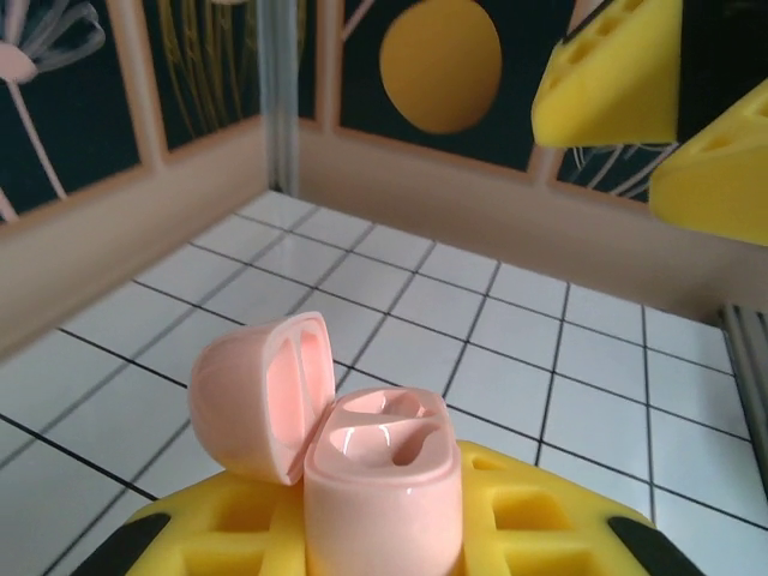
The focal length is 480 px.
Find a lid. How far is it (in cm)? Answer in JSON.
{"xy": [262, 397], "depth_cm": 6.1}
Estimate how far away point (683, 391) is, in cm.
51.8
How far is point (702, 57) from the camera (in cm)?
16.3
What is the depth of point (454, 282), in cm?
63.9
